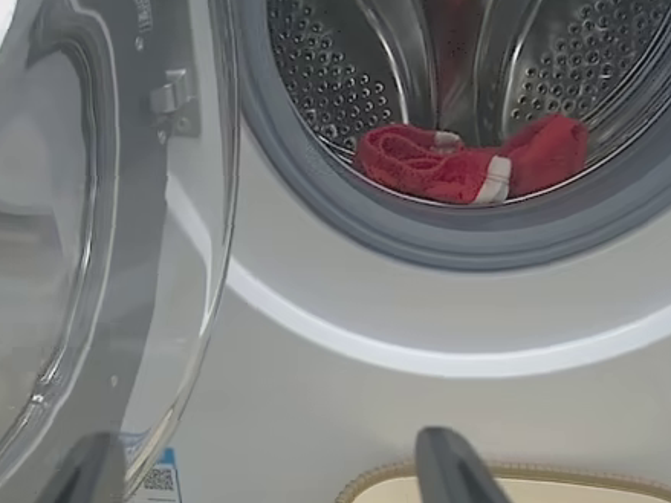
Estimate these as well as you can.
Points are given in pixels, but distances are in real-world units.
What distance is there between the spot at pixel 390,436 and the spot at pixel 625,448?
16.1 centimeters or so.
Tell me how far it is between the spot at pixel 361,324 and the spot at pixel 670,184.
20.3 centimeters
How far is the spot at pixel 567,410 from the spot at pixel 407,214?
About 17.4 centimeters, straight-line.
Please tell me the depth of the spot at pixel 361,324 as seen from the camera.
About 51.7 centimeters from the camera.
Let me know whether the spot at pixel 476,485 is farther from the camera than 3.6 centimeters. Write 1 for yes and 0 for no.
1
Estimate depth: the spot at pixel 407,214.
49.0 centimeters, roughly.
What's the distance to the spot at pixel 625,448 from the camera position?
About 53.6 centimeters.
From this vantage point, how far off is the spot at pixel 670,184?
Roughly 46.5 centimeters from the viewpoint.
